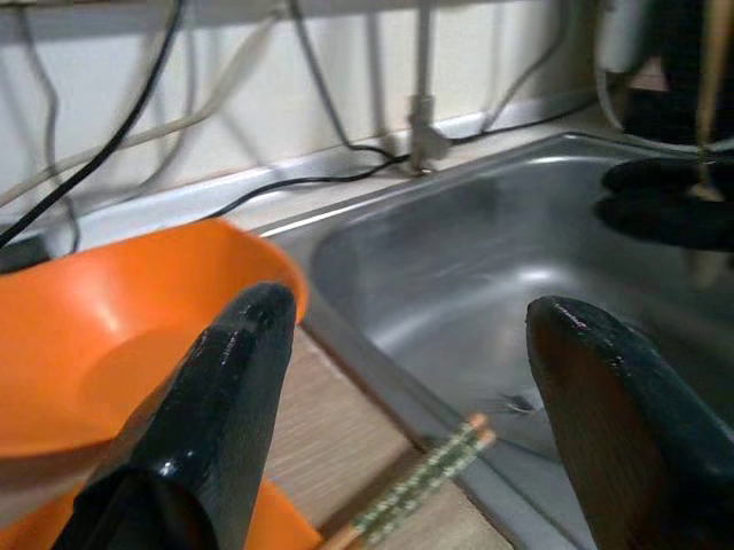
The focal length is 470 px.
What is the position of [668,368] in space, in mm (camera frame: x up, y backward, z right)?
(-14, -69, 44)

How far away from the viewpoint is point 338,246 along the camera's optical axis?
475 millimetres

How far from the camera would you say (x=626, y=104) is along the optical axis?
0.644 m

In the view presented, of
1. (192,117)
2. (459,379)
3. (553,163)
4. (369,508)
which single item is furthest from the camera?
(553,163)

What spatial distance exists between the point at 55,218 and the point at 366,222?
28.9 centimetres

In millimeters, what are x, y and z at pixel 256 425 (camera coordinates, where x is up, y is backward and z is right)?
(-24, -74, -18)

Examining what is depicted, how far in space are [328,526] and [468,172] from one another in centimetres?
47.1

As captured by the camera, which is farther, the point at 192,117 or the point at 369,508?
the point at 192,117

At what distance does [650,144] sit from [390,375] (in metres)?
0.551

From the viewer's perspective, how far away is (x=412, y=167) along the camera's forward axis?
1.890ft

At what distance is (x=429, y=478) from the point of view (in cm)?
19.7

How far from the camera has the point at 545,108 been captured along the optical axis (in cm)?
73.8

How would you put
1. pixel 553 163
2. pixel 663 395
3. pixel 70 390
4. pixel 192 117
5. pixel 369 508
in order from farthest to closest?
1. pixel 553 163
2. pixel 192 117
3. pixel 70 390
4. pixel 369 508
5. pixel 663 395

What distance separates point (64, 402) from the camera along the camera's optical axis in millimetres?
276

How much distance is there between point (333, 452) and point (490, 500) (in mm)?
81

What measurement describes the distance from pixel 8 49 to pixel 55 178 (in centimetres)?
9.8

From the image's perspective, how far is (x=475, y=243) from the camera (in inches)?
24.47

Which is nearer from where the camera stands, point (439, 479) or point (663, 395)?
point (663, 395)

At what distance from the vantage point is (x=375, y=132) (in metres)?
0.595

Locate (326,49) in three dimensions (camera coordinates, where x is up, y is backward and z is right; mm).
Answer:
(249, -506, -49)

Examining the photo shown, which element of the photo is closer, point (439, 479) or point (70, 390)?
point (439, 479)

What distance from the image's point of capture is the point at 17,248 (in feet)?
1.254

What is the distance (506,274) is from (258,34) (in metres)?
0.443
